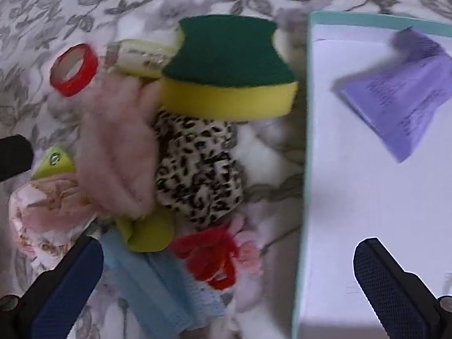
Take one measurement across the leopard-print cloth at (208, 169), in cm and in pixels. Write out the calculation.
True size ≈ 5.2 cm
Endpoints: (156, 171), (241, 168)
Apparent size = √((241 − 156)² + (171 − 168)²) = 85 px
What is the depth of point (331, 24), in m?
0.214
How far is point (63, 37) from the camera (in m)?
0.322
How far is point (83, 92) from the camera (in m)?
0.271
